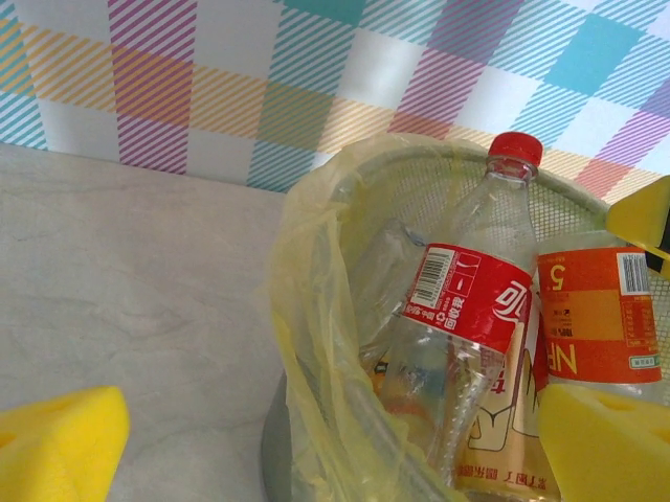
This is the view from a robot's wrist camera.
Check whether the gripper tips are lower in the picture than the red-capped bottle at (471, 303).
Yes.
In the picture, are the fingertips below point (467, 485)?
No.
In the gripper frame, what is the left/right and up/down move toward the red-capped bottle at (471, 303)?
Right by 75 mm and down by 48 mm.
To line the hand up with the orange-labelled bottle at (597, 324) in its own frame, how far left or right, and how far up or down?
Right by 137 mm and down by 53 mm.
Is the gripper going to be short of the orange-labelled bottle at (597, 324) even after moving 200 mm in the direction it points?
No.
